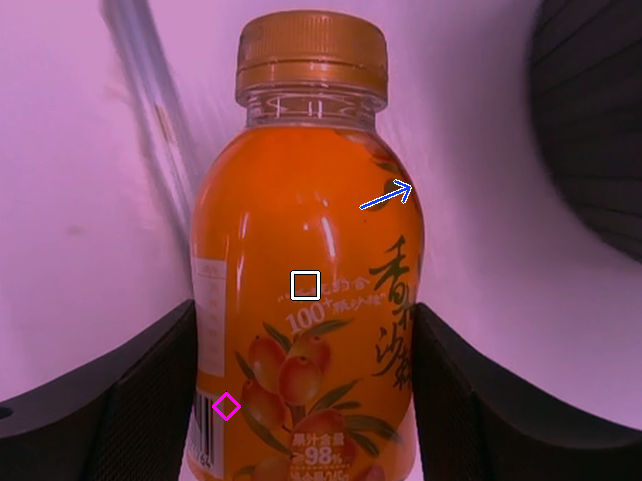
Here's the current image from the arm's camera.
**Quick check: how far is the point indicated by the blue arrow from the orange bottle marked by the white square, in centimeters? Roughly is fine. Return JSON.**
{"result_cm": 4}

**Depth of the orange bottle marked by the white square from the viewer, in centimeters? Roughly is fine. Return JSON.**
{"result_cm": 11}

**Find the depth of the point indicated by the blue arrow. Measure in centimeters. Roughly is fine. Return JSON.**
{"result_cm": 13}

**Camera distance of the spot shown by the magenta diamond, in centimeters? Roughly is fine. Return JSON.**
{"result_cm": 12}

